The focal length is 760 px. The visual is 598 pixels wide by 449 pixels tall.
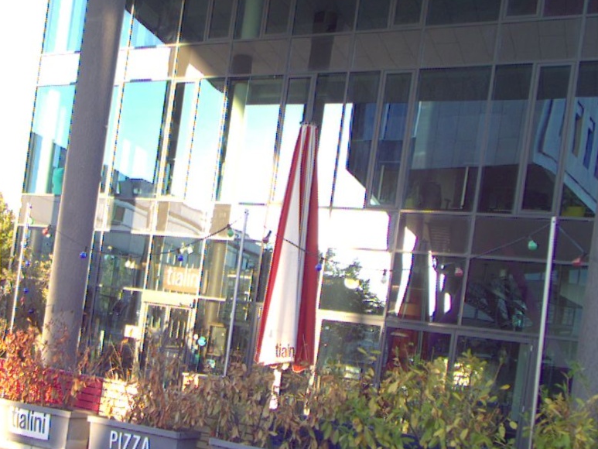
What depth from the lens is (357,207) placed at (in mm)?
15862

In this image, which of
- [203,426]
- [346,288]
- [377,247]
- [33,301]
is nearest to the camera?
[203,426]

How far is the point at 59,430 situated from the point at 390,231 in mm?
9552

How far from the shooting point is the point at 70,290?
37.4 feet

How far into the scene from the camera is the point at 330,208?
16066 millimetres

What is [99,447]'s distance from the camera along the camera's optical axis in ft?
23.1

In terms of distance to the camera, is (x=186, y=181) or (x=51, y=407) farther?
(x=186, y=181)

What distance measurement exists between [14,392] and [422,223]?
9653mm

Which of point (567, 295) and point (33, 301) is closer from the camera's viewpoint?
point (33, 301)

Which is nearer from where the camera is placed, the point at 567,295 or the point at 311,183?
the point at 311,183

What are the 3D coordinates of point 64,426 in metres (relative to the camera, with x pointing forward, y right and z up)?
(7.18, -2.30, -1.91)

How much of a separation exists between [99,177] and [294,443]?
21.2 ft

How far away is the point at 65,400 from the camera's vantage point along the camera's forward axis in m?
7.51

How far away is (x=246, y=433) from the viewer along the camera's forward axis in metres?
6.84

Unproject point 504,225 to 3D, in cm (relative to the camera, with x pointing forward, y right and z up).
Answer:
(1501, 360, -8)

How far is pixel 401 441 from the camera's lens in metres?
6.24

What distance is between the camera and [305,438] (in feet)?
22.7

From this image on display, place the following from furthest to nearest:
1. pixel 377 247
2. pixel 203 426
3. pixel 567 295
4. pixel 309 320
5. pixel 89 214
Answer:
pixel 377 247 > pixel 567 295 > pixel 89 214 > pixel 309 320 > pixel 203 426

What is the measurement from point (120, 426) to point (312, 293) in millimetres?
4327

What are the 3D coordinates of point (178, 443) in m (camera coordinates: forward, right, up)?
(6.85, -1.09, -1.93)

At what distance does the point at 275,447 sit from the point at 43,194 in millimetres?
13609

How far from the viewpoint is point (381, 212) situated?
15688mm

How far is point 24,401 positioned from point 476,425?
4550mm
